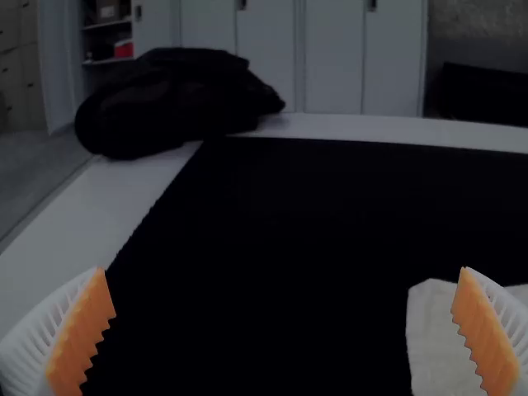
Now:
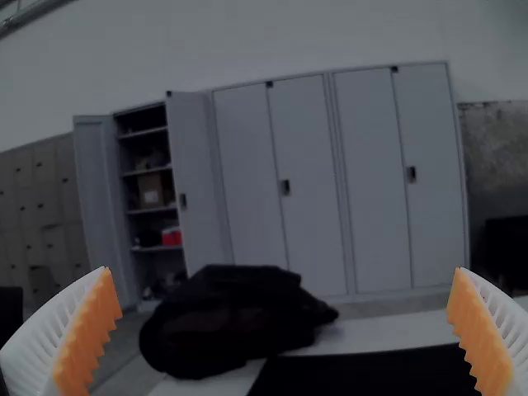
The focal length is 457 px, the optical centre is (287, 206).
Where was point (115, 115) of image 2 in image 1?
out of view
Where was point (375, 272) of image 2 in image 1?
[325, 93]
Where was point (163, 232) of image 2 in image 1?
[116, 44]
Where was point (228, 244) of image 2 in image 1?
hidden
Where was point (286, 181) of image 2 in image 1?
out of view
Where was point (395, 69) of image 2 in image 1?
out of view
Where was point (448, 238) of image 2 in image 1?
[403, 71]
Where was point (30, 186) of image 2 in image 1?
out of view
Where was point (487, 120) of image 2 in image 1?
out of view
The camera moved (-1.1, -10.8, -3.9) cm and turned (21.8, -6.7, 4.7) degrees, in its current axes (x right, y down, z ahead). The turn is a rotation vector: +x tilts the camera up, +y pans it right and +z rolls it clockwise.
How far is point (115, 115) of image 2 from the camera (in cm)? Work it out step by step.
In image 1: out of view, so can't triangulate
Depth by eye: about 364.9 cm
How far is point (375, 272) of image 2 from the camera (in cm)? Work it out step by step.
In image 1: (325, 93)
Lens distortion: small
Corrected for the turn = (325, 93) rotated by (-21.8, 6.7, -4.7) degrees = (377, 264)
Parallax in y = 264 - 272 = -8 px, too small to triangulate
Depth by eye: about 343.7 cm
